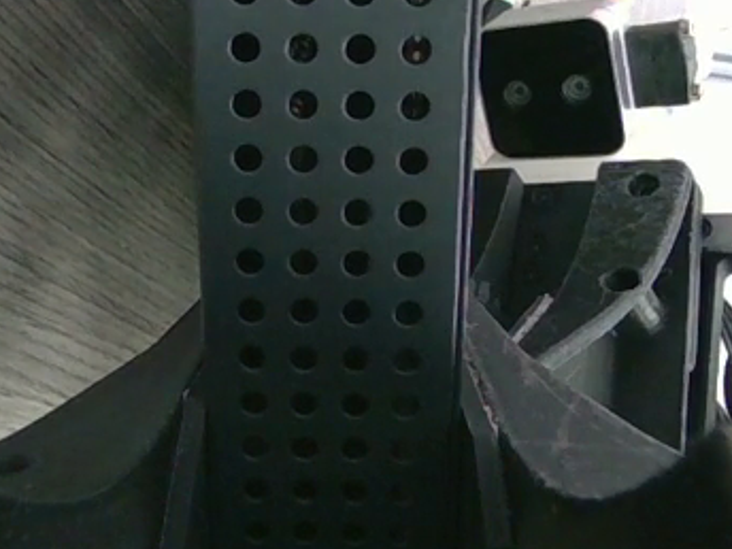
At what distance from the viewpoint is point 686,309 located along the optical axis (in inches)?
8.45

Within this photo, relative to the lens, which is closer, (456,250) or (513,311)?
(456,250)

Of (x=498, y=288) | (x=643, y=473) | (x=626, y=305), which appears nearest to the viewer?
(x=643, y=473)

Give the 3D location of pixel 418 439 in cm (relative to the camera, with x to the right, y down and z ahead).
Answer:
(0.5, 1.7, 9.6)

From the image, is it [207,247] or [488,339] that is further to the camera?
[488,339]

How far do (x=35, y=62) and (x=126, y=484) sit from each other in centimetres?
10.7

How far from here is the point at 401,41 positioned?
0.082 m

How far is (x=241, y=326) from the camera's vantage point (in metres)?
0.092

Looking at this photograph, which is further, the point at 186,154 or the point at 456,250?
the point at 186,154

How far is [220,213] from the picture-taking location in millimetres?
88

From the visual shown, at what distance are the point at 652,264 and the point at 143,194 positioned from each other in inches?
4.40

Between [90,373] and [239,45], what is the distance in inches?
4.87

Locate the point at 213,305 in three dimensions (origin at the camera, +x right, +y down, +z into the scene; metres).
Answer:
(-0.015, 0.003, 0.091)

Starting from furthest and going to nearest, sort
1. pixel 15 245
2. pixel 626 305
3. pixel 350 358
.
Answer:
1. pixel 626 305
2. pixel 15 245
3. pixel 350 358

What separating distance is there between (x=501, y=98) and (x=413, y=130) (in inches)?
7.88

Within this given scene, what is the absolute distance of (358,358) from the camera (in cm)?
9.5

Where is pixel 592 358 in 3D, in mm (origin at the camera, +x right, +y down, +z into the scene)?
(50, 18, 206)

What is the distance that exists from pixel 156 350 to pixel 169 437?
0.024 m

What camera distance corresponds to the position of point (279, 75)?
0.271ft

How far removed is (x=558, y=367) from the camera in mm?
184

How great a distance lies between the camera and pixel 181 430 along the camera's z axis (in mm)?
91

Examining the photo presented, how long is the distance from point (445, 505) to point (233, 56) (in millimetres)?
51

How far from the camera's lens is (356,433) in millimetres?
96
